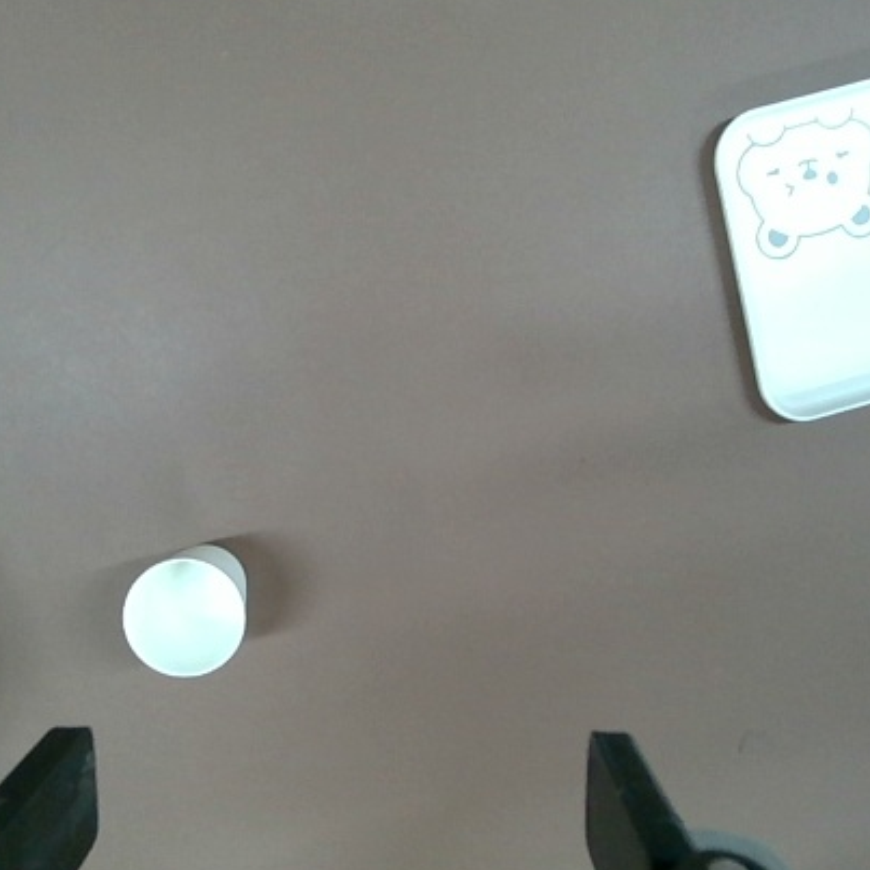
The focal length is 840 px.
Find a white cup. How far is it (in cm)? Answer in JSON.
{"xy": [186, 603], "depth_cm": 51.8}
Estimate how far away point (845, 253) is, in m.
0.593
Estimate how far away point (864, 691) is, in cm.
64.2
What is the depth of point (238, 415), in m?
0.593
